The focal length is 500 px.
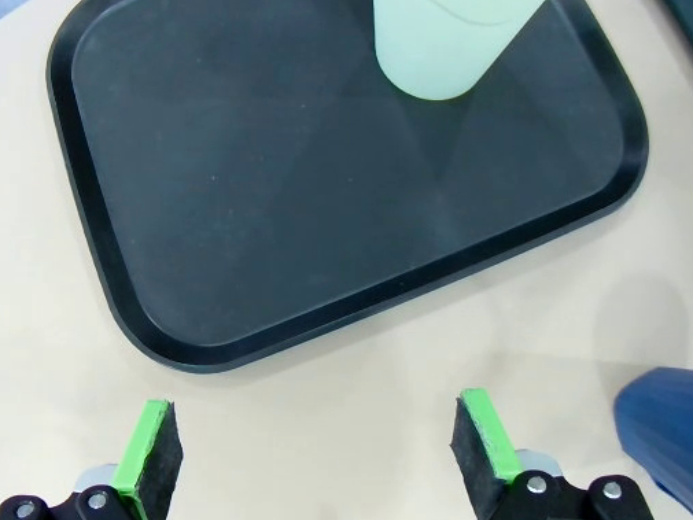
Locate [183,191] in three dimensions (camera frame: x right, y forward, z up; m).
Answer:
(-0.095, 0.277, 0.040)

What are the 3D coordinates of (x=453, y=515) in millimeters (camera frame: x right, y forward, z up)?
(67, 272, -155)

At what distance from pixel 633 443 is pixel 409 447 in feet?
0.456

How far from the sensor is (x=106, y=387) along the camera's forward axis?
0.274 meters

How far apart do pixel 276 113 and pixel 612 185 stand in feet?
0.683

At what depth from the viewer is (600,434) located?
274 mm

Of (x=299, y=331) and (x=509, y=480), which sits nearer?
(x=509, y=480)

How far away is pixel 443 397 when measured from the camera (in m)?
0.275

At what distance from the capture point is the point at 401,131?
0.279 m

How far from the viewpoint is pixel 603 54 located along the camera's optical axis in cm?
27.7

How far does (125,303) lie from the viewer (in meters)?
0.266

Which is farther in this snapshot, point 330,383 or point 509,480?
point 330,383

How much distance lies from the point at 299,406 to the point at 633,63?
314 mm

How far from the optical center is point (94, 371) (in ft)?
0.901

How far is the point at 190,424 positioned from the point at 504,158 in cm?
24.3

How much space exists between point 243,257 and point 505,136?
0.552 feet

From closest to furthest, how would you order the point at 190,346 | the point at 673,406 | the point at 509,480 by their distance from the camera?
the point at 509,480 → the point at 673,406 → the point at 190,346

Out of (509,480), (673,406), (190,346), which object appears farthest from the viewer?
(190,346)

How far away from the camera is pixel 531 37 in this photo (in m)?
0.283

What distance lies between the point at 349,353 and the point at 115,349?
0.462ft

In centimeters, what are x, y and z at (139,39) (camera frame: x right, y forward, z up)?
(-13.3, 28.2, 14.5)

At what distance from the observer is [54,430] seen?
0.272m
